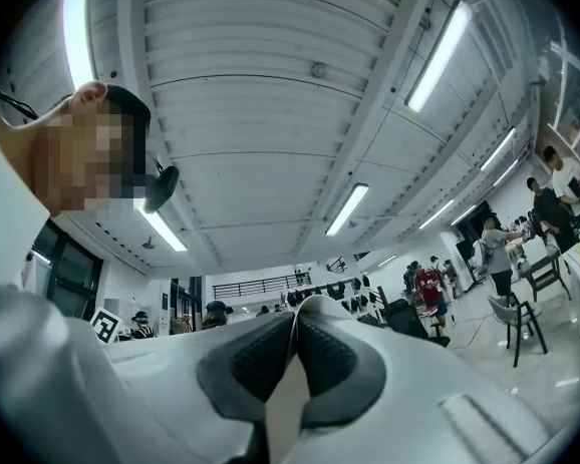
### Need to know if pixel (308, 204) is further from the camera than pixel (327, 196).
Yes

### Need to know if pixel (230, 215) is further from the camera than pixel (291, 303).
No

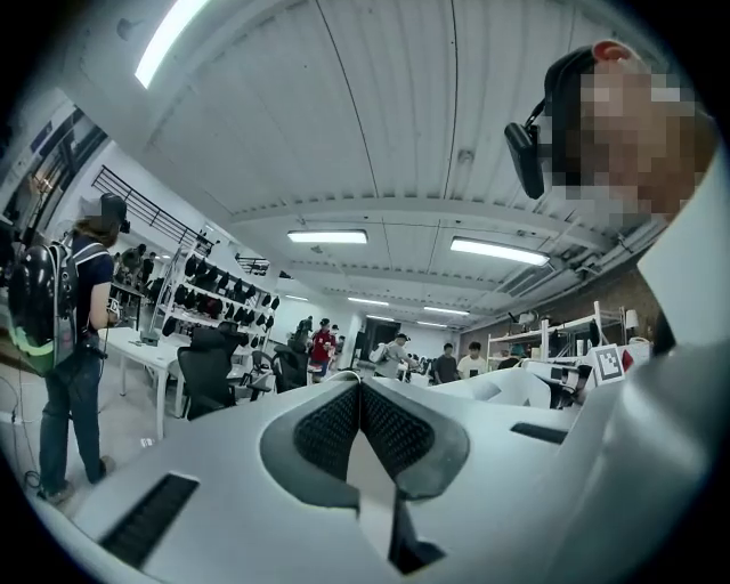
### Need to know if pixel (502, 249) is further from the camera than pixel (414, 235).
No

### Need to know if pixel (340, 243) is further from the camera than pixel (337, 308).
No

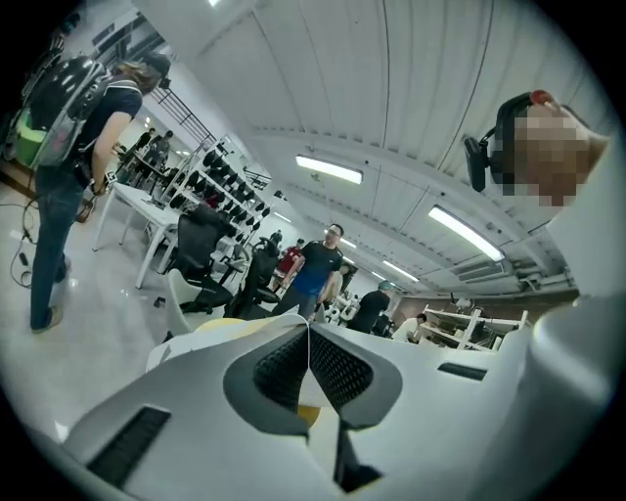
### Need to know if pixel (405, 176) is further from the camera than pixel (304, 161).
No

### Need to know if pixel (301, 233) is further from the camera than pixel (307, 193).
Yes

